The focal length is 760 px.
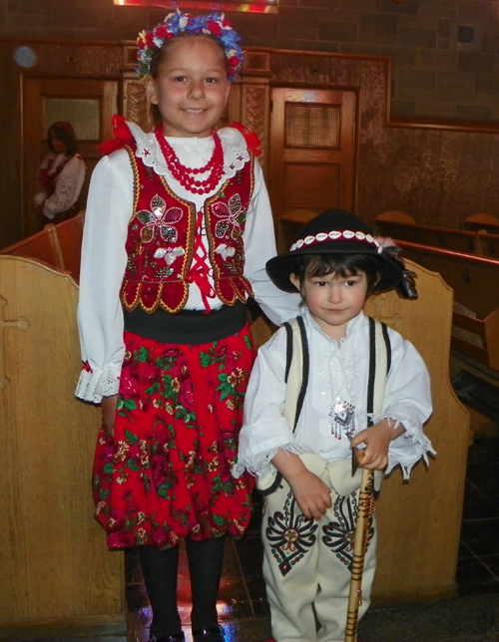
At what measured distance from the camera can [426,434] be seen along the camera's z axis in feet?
7.59

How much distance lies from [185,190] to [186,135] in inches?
5.8

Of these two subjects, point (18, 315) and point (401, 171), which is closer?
point (18, 315)

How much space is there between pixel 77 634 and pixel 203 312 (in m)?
1.06

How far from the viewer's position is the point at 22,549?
6.97ft

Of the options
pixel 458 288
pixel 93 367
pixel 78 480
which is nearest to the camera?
pixel 93 367

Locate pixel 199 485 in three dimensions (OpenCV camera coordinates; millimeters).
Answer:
(-126, 414, 1894)

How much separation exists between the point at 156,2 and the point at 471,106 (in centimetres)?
358

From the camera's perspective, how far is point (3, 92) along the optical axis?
7434 mm

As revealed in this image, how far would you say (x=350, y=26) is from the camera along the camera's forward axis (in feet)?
26.1

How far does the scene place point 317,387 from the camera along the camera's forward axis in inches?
69.2

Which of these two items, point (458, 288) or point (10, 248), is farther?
point (458, 288)

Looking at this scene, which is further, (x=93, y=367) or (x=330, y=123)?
(x=330, y=123)

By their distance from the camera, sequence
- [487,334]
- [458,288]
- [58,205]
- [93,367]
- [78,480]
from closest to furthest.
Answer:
[93,367]
[78,480]
[487,334]
[458,288]
[58,205]

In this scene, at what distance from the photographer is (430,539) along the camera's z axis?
7.79 feet

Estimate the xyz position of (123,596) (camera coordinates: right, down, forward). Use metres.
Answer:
(-0.37, 0.81, 2.22)

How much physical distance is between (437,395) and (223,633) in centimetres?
94

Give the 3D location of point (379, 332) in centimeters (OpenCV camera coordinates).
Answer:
(31, 3, 180)

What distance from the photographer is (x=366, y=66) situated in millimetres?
7934

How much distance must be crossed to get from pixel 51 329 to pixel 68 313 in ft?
0.21

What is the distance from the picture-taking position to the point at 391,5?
8.01 metres

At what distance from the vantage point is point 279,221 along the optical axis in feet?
25.2

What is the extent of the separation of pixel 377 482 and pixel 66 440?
0.86 meters
